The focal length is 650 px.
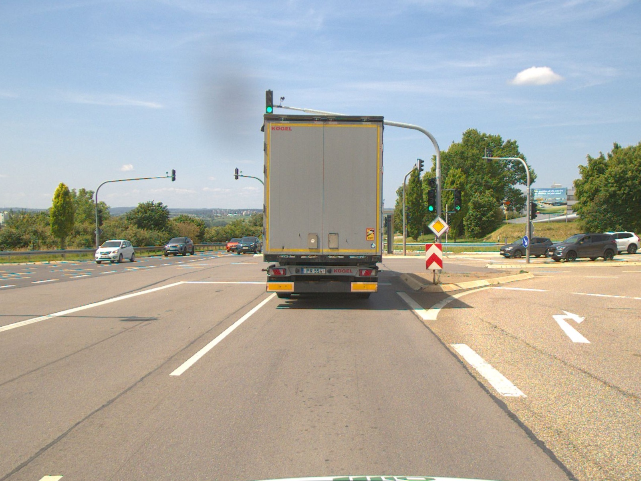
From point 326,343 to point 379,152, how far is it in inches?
199

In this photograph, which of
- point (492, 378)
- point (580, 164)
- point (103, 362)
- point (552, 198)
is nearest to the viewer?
point (492, 378)

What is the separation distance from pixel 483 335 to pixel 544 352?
5.42 feet

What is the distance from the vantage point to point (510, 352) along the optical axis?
871 centimetres

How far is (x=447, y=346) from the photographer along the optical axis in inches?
362

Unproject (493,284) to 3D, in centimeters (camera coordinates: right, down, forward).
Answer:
(579, 142, 2142)

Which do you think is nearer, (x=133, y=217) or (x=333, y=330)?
(x=333, y=330)

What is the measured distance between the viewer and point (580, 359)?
27.3ft

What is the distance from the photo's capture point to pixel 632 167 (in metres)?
64.7

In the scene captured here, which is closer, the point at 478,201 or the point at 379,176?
the point at 379,176

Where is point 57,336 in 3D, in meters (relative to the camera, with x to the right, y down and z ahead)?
(-3.93, 1.37, 9.90)

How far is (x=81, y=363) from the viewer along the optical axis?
7.83 m

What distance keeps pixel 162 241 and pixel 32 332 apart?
206 ft

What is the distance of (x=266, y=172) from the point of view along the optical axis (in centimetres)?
1343

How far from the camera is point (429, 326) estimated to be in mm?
11075

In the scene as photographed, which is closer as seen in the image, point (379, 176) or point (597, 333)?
point (597, 333)

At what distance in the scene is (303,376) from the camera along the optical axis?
23.7ft

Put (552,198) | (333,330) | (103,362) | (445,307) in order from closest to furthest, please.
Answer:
(103,362)
(333,330)
(445,307)
(552,198)

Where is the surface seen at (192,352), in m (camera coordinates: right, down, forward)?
(-1.69, 1.41, 8.63)

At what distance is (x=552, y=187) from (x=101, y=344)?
251 feet

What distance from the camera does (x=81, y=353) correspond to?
28.0 feet

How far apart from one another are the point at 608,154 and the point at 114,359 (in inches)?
2830

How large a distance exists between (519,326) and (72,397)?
7.85m
